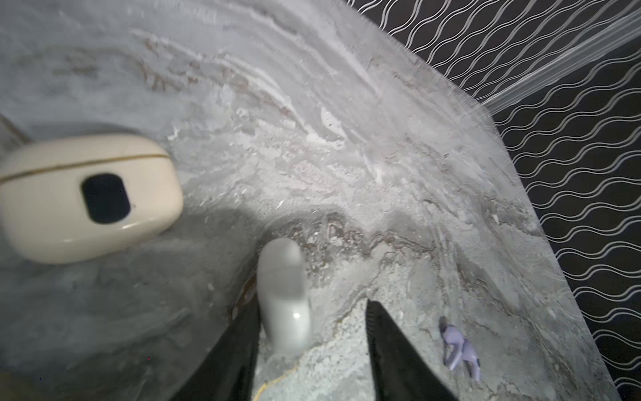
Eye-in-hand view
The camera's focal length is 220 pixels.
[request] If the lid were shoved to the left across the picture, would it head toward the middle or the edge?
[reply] the edge
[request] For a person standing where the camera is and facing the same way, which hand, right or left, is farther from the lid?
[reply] right
